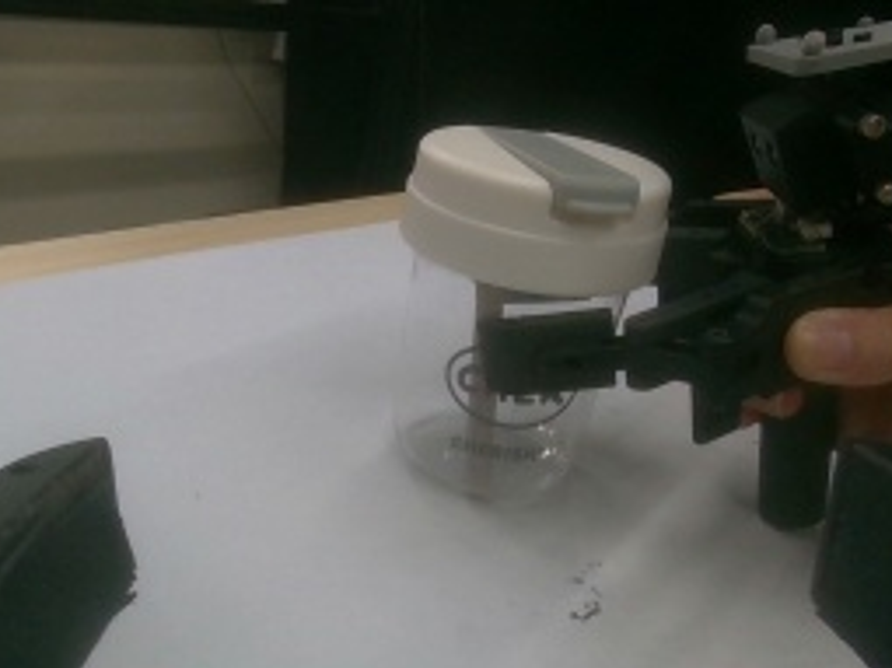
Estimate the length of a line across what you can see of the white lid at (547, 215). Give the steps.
Physical span ≈ 7.8 cm
Opposite edges: (407, 199), (667, 229)
Span in pixels = √((667 - 407)² + (229 - 199)²) = 262 px
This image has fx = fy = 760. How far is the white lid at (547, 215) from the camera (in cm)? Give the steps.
Distance from the camera = focal length · physical span / span in pixels = 760 · 7.8 / 262 = 22.6 cm
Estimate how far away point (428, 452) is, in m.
0.271
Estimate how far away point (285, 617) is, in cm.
21.5
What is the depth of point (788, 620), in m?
0.241
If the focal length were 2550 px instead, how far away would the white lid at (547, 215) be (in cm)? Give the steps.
Distance from the camera = focal length · physical span / span in pixels = 2550 · 7.8 / 262 = 75.9 cm
